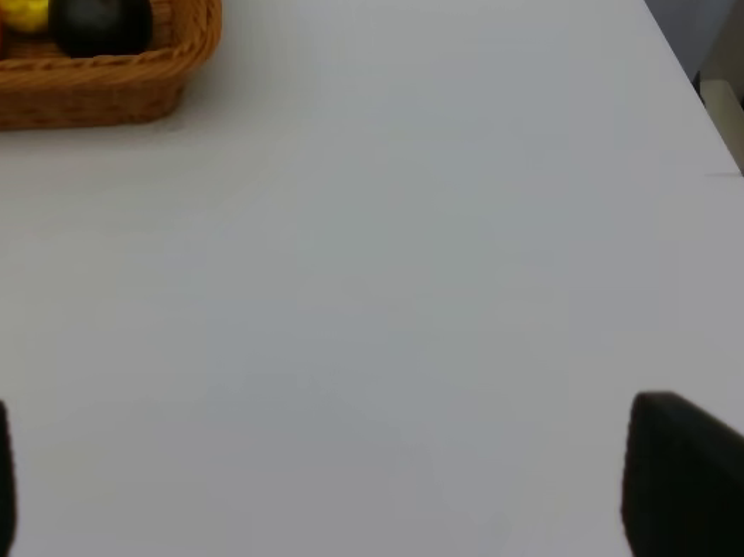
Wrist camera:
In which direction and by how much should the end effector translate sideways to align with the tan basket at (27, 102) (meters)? Maybe 0.159m to the left.
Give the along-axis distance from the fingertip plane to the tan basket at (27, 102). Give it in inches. 15.3in along the approach axis.
